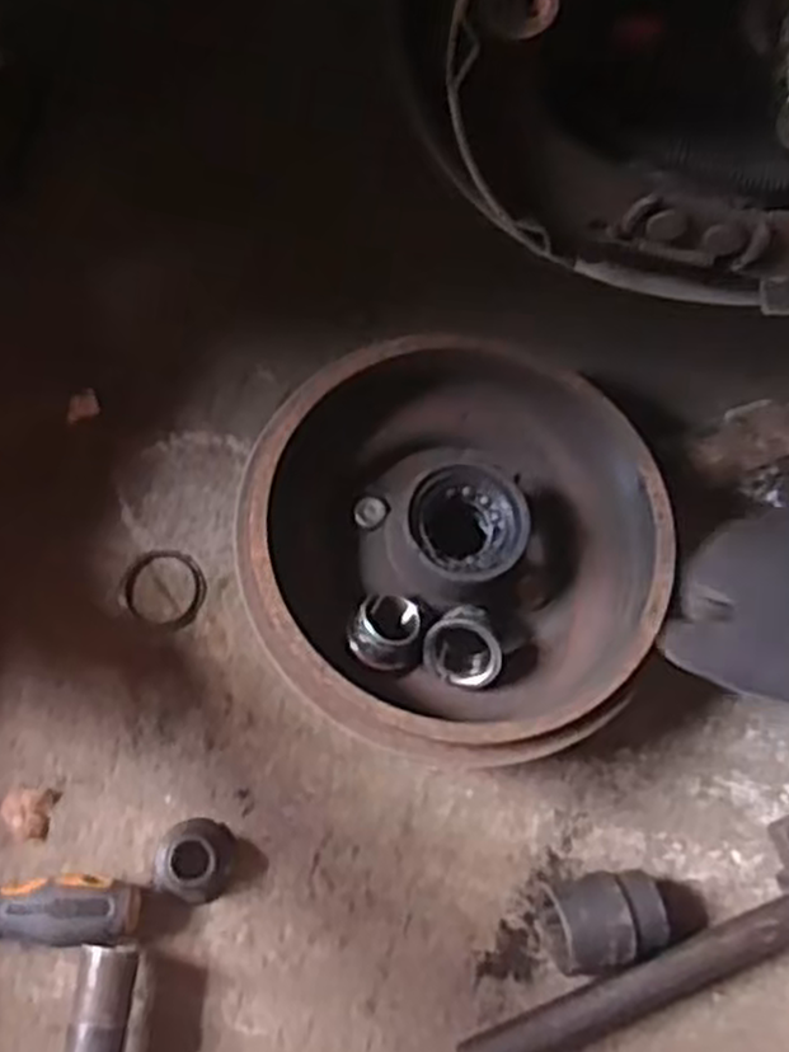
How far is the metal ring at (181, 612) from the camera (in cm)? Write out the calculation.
Edges: (119, 589), (208, 589)
Real size ≈ 5.3 cm
Size in the image = 208 − 119 = 89 px
Focal length ≈ 970 px
Distance = focal length × real size ÷ size in the image = 970 × 5.3 ÷ 89 = 57.8 cm
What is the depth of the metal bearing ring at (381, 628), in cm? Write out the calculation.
Edges: (346, 631), (423, 631)
Real size ≈ 4.0 cm
Size in the image = 423 − 346 = 77 px
Distance = focal length × real size ÷ size in the image = 970 × 4.0 ÷ 77 = 50.4 cm
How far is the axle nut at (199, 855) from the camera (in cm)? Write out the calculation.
Edges: (195, 816), (195, 904)
Real size ≈ 4.6 cm
Size in the image = 904 − 816 = 88 px
Distance = focal length × real size ÷ size in the image = 970 × 4.6 ÷ 88 = 50.7 cm
